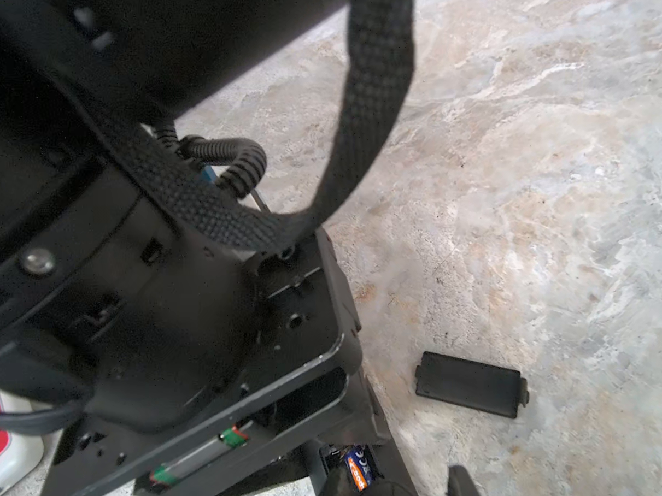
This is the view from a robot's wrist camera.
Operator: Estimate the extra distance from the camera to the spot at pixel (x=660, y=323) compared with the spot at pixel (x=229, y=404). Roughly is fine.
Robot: 72 millimetres.
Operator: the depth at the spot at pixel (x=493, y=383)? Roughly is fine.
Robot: I'd say 181 millimetres.
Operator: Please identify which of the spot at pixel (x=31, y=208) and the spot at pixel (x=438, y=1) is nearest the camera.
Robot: The spot at pixel (x=31, y=208) is nearer.
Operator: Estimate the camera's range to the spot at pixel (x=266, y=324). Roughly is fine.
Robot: It's roughly 116 millimetres from the lens.
